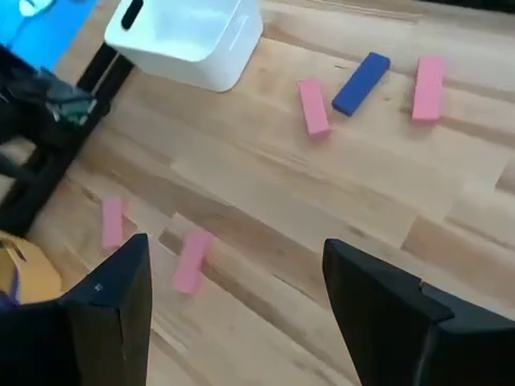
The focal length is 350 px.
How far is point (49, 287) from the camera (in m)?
0.459
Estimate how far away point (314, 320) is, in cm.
34.8
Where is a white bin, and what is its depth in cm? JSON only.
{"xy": [188, 42], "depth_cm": 52.9}
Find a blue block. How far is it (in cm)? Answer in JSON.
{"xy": [374, 65], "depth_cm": 39.1}
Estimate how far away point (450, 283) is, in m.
0.314
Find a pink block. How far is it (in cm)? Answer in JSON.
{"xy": [427, 108], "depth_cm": 35.4}
